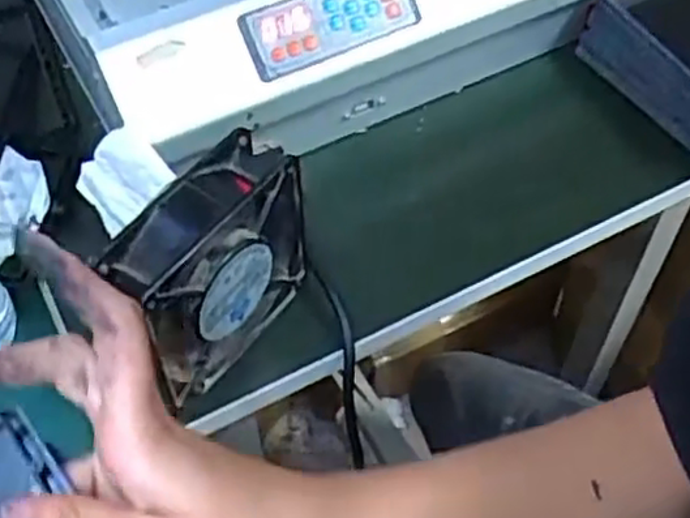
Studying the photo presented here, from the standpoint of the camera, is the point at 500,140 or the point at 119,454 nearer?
the point at 119,454

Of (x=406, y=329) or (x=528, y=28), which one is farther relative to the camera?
(x=528, y=28)

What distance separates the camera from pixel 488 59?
2.012 ft

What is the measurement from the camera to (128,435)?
0.883 ft

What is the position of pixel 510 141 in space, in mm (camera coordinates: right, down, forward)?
(123, -88, 638)

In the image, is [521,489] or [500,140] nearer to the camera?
[521,489]

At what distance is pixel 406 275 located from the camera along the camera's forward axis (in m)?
0.58

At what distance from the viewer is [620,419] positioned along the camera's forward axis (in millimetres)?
402

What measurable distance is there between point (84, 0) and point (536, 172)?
0.33m

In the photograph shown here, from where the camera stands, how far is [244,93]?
1.691 feet

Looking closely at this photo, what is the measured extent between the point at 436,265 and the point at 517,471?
245 millimetres

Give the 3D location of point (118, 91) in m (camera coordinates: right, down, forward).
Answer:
(-0.132, -0.097, 0.492)

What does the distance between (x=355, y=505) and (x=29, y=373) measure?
0.13 meters

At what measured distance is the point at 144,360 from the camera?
27.6 centimetres

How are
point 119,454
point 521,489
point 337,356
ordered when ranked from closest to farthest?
point 119,454 → point 521,489 → point 337,356

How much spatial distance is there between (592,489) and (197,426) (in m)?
0.22

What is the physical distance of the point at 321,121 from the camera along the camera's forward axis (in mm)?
580

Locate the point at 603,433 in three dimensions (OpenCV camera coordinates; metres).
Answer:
(0.118, 0.080, 0.392)

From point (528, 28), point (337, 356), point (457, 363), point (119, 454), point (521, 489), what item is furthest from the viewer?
point (457, 363)

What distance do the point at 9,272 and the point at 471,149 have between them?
334 millimetres

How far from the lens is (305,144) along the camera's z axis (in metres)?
0.59

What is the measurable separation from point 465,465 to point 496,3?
13.14 inches

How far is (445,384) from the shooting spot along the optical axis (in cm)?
85.6
